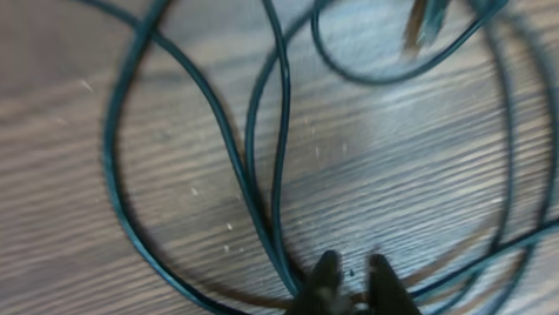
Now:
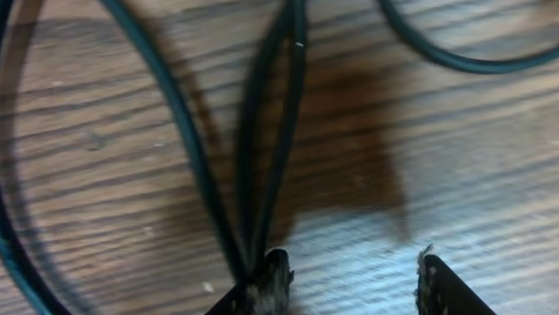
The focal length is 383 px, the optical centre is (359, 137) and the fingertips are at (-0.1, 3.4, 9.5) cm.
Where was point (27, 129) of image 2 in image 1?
[129, 133]
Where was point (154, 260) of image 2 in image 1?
[197, 210]
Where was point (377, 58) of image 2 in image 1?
[321, 80]
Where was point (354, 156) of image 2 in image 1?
[313, 137]
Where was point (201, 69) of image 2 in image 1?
[227, 93]
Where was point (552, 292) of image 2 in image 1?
[442, 218]
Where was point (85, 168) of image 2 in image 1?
[160, 154]
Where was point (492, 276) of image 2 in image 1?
[402, 209]
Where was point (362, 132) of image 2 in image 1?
[316, 123]
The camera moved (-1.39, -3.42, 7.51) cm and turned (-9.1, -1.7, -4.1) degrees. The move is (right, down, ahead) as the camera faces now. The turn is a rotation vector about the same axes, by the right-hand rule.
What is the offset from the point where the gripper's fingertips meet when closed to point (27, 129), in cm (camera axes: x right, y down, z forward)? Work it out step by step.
Same point in image 1: (129, 133)
Lens distortion: small
With the camera's turn undone = (129, 133) rotated by (9.1, 1.7, 4.1) degrees = (143, 56)
Shift in x = 143 - 27 = 116 px
Pixels from centre = 143 - 359 = -216 px
Depth = (focal length × move right - pixels from centre × move ahead) / shift = (383 × (-1.39) - (-216) × 7.51) / 116 = (-532.37 - (-1622.16)) / 116 = 1089.79 / 116 = 9.4 cm
Right of the camera ≈ -8.3 cm
Down from the camera ≈ -0.2 cm
Offset = (right, down, depth) - fingertips = (-8.3, -0.2, 9.4) - (-0.1, 3.4, 9.5) = (-8.2, -3.6, -0.1) cm
Is that point where the fingertips would close? no
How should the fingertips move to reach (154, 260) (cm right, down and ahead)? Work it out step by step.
Same point in image 1: (197, 210)
Lens distortion: small
With the camera's turn undone = (197, 210) rotated by (9.1, 1.7, 4.1) degrees = (210, 137)
Shift in y = 137 - 260 = -123 px
Pixels from centre = 137 - 137 = 0 px
Depth = (focal length × move down - pixels from centre × move ahead) / shift = (383 × (-3.42) - 0 × 7.51) / (-123) = (-1309.86 - 0) / (-123) = -1309.86 / (-123) = 10.6 cm
Right of the camera = (x - centre x) × depth / focal length = (154 - 359) × 10.6 / 383 = -5.7 cm
Down from the camera = (y - centre y) × depth / focal length = (260 - 137) × 10.6 / 383 = 3.4 cm
Offset = (right, down, depth) - fingertips = (-5.7, 3.4, 10.6) - (-0.1, 3.4, 9.5) = (-5.6, 0.0, 1.1) cm
Is that point where the fingertips would close? no
